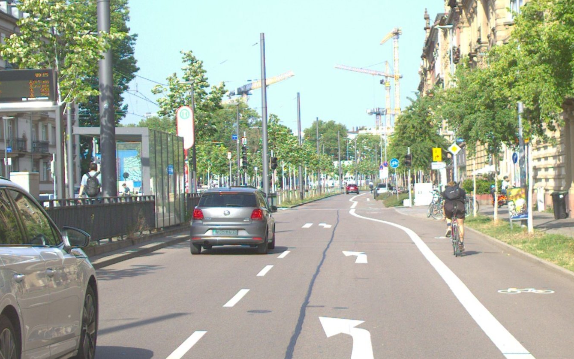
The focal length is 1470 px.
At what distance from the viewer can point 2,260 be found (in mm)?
9045

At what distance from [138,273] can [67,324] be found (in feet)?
47.7

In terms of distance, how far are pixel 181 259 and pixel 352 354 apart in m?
16.3

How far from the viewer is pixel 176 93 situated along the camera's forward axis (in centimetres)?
5050

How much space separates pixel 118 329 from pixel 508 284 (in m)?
8.23

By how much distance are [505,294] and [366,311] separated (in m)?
3.23

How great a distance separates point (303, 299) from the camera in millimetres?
19534

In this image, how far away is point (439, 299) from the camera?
19.5 meters

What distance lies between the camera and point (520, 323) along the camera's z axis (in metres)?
16.2

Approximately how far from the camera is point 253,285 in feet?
72.6

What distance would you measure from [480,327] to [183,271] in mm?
10177

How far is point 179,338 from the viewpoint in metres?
14.7

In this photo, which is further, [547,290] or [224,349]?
[547,290]

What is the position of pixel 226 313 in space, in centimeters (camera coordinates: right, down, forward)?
(-71, 158, 1735)

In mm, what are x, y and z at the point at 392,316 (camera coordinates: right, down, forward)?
(1245, 1596, 17213)

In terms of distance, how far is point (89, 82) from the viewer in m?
30.4

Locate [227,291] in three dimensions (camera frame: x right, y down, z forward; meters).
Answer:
(-0.85, 1.58, 20.90)

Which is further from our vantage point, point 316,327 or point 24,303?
point 316,327

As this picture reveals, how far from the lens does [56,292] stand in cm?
1012

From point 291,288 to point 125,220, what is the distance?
35.5 feet

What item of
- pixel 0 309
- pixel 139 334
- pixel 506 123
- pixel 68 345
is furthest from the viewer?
pixel 506 123

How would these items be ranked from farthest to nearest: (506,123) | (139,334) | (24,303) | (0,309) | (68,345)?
(506,123)
(139,334)
(68,345)
(24,303)
(0,309)

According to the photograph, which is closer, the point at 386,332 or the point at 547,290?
the point at 386,332
